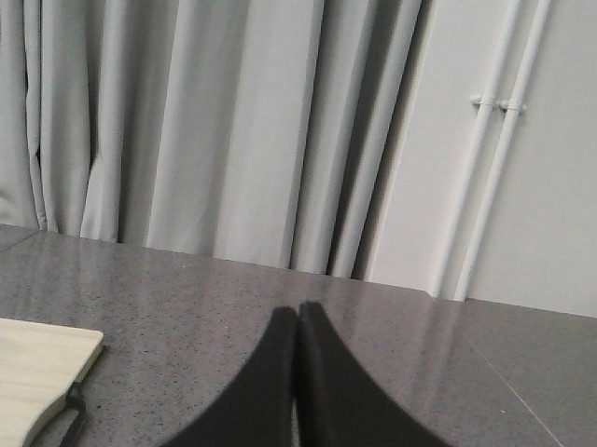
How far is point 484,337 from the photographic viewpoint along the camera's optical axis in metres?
0.677

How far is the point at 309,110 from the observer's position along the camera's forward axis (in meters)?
0.735

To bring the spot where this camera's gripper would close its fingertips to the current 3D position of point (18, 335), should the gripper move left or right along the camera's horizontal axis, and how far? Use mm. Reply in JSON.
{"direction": "left", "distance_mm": 264}

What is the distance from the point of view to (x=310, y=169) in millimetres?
775

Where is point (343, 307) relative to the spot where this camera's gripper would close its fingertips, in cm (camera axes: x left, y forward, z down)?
(-6.1, 56.2, 10.9)

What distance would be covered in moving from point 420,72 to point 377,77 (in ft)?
0.224

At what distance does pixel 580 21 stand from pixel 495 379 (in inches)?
22.58

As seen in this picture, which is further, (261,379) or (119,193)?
(119,193)

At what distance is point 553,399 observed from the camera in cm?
54.0

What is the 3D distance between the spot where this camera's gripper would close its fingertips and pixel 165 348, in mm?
408

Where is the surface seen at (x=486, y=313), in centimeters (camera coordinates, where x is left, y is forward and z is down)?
(-31.1, 77.6, 16.9)

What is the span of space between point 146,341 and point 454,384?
0.349 metres

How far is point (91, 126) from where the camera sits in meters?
0.748

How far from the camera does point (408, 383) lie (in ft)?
1.674

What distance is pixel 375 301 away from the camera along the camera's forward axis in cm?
73.0

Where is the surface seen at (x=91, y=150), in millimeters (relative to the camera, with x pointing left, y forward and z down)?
(346, 756, -104)

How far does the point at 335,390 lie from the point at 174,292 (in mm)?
576

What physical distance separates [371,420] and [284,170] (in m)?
0.696

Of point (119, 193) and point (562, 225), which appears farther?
point (562, 225)

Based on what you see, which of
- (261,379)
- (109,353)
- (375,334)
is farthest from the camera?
(375,334)

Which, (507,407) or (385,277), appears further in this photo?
(385,277)

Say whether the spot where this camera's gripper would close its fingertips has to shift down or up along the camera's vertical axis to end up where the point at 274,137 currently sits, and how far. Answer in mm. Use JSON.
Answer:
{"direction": "up", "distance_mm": 157}

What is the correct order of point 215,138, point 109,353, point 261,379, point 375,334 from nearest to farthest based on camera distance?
point 261,379 → point 109,353 → point 375,334 → point 215,138

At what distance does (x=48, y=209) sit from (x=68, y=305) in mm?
274

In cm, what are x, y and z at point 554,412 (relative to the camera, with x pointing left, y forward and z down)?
(-28.1, 51.3, 22.2)

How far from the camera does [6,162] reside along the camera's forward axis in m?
0.721

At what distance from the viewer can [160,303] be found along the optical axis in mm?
583
